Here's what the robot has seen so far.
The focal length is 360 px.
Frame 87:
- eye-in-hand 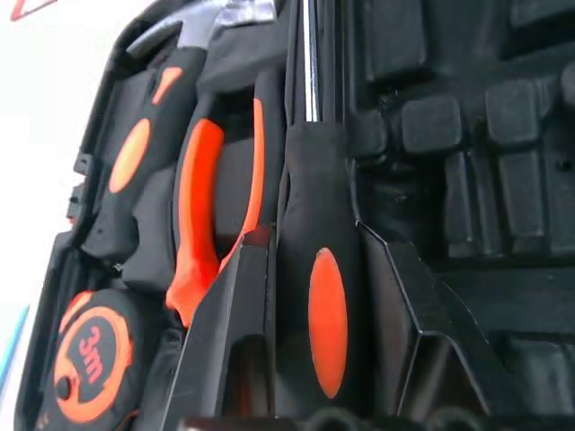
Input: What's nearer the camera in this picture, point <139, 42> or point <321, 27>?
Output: Point <321, 27>
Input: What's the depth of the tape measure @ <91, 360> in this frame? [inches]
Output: Approx. 5.3 inches
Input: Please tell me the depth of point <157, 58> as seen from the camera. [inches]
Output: Approx. 7.5 inches
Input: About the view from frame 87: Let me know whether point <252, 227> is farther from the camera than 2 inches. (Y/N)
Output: Y
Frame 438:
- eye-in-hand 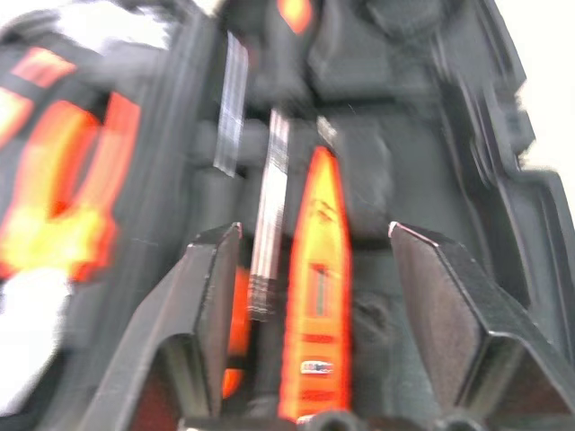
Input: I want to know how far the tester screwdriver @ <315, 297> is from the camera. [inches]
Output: Approx. 4.4 inches
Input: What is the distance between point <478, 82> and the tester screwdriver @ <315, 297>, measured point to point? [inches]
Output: Approx. 4.4 inches
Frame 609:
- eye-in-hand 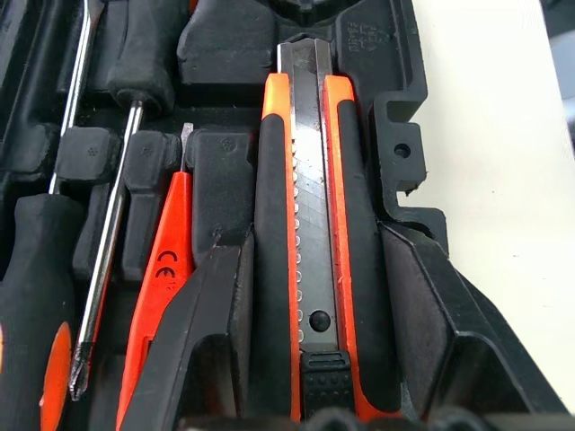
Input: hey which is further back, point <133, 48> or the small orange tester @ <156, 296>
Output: Point <133, 48>
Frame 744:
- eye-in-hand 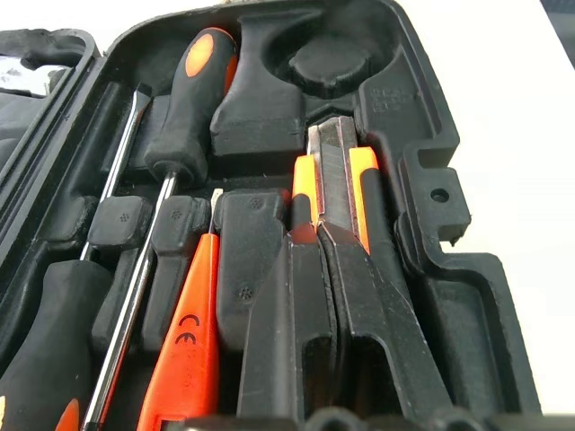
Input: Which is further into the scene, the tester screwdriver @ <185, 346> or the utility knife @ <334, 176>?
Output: The utility knife
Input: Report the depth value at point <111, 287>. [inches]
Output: Approx. 4.2 inches
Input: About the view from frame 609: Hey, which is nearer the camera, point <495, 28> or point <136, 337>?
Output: Point <136, 337>
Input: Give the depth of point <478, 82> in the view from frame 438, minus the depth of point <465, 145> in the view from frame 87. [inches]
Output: 1.8 inches
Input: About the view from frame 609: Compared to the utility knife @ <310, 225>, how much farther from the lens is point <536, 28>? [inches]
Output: Approx. 2.2 inches
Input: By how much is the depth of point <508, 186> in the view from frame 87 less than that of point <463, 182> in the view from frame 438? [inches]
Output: 1.8 inches
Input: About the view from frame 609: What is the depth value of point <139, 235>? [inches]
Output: Approx. 4.1 inches
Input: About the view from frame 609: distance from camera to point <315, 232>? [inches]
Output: Approx. 3.7 inches
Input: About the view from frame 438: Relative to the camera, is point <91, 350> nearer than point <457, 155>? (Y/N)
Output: Y
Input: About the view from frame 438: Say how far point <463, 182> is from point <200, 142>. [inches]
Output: Approx. 4.3 inches
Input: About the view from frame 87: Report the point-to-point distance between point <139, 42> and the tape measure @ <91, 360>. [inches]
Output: Approx. 6.4 inches
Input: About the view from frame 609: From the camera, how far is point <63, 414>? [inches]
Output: Approx. 3.7 inches
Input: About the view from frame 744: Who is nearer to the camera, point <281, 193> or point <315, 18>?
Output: Point <281, 193>
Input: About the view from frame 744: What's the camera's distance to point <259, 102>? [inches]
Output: Approx. 5.4 inches
